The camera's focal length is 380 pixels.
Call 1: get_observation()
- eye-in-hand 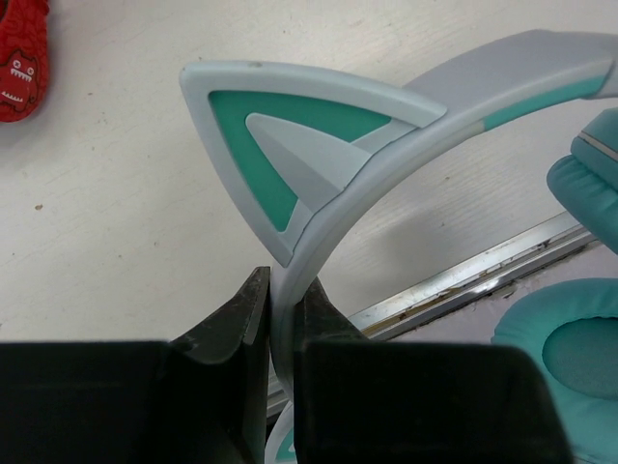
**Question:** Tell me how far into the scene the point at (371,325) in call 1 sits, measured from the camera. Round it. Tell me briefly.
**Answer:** Estimated at 33 cm.

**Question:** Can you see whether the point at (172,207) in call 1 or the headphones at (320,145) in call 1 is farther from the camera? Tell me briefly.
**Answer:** That's the point at (172,207) in call 1.

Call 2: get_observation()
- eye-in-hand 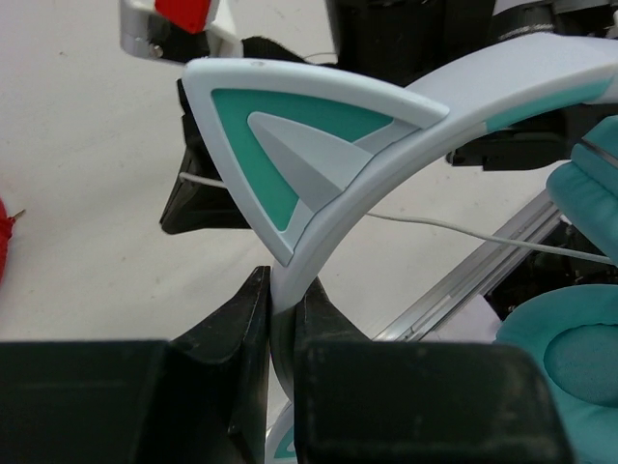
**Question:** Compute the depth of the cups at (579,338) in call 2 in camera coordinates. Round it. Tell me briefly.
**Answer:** Roughly 16 cm from the viewpoint.

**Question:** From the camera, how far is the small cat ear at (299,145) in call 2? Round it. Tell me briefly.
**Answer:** About 8 cm.

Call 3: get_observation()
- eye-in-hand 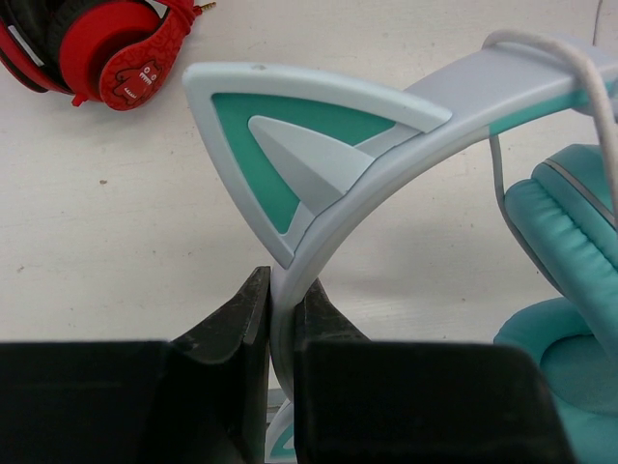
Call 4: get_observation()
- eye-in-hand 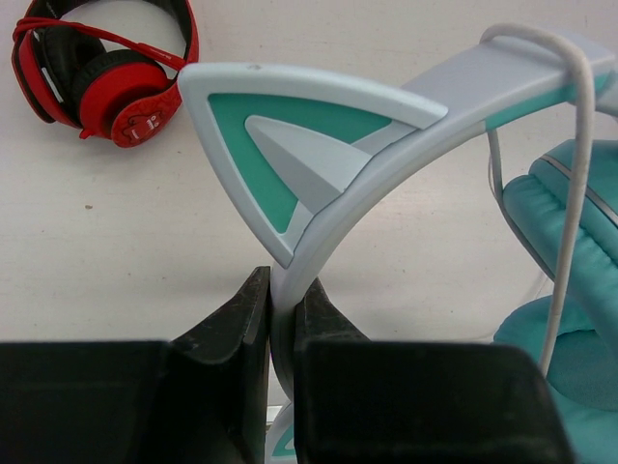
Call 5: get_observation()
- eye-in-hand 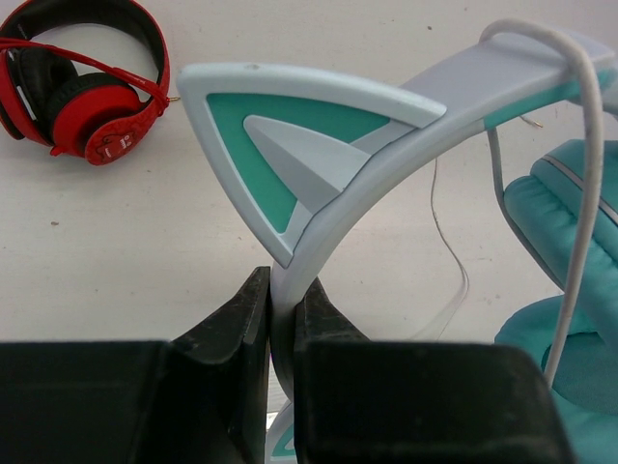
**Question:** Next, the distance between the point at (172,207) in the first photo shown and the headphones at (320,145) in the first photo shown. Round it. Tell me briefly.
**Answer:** roughly 26 cm

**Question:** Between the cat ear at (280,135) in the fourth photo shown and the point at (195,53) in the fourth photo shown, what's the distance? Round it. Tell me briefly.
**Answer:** I get 34 cm.

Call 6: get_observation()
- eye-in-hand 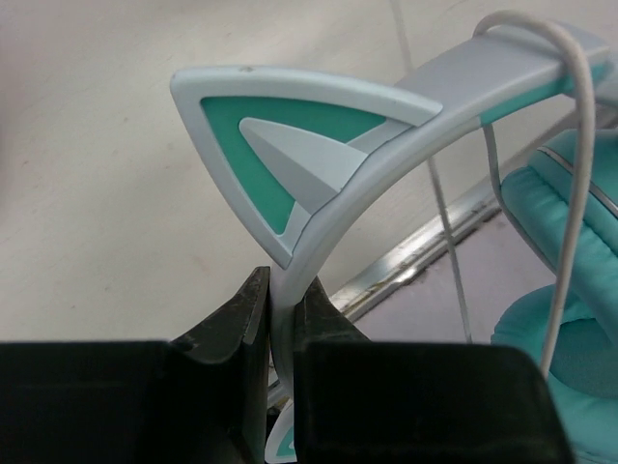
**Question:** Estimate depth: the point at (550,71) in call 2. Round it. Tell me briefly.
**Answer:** The depth is 7 cm.

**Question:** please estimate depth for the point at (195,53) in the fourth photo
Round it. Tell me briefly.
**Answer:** 37 cm from the camera.

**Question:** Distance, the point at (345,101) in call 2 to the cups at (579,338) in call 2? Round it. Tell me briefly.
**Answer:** The distance is about 16 cm.

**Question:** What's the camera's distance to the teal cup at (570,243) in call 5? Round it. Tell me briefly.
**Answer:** Roughly 10 cm from the viewpoint.

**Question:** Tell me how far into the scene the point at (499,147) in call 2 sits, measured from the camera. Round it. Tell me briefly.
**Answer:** Maybe 20 cm.

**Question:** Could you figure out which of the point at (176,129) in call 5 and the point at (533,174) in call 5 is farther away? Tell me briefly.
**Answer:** The more distant is the point at (176,129) in call 5.

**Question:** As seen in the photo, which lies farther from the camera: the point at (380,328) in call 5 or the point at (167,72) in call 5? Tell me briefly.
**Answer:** Farther: the point at (380,328) in call 5

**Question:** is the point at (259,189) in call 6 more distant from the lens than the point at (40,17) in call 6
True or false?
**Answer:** false

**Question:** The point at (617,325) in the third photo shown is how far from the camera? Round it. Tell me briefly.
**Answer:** Looks like 10 cm.

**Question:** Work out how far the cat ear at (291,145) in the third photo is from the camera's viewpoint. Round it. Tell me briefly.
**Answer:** Around 8 cm.

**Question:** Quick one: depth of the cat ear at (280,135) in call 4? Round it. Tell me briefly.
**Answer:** 8 cm, roughly.

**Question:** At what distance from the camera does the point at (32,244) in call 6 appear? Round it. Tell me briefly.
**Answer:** That's 34 cm.

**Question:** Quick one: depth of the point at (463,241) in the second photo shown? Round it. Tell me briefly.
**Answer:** Somewhere near 54 cm.

